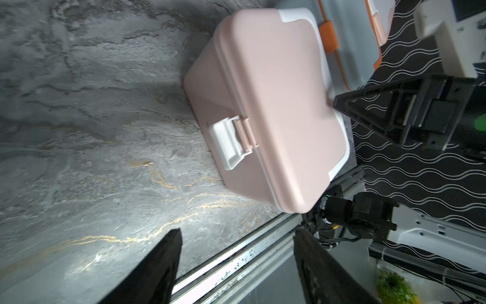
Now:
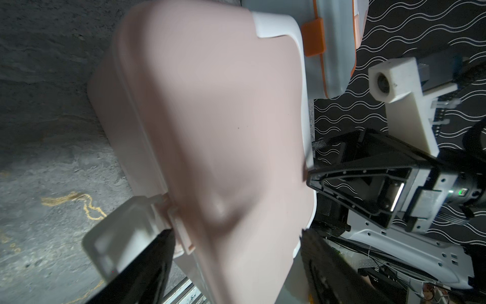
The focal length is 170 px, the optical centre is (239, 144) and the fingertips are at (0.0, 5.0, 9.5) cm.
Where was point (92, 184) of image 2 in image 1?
[156, 156]
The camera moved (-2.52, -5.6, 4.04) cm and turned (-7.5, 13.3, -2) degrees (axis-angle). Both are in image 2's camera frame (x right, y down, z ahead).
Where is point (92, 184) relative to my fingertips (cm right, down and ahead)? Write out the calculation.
In image 1: (156, 156)
Lens distortion: small
Corrected for the turn = (156, 156) rotated by (7.5, -13.3, 2) degrees = (100, 130)
Disparity in y = 130 - 184 = -54 px
Pixels from centre = 130 - 144 = -14 px
Depth = (focal length * move down - pixels from centre * move ahead) / disparity = (170 * (-5.6) - (-14) * 4.04) / (-54) = (-952 - (-56.56)) / (-54) = -895.44 / (-54) = 16.6 cm
Right of the camera ~ -14.3 cm
Down from the camera ~ 3.7 cm
From the fingertips = (right, down, depth) - fingertips = (-14.3, 3.7, 16.6) - (0.0, 5.0, 9.5) = (-14.3, -1.3, 7.1) cm
Between the fingers? no
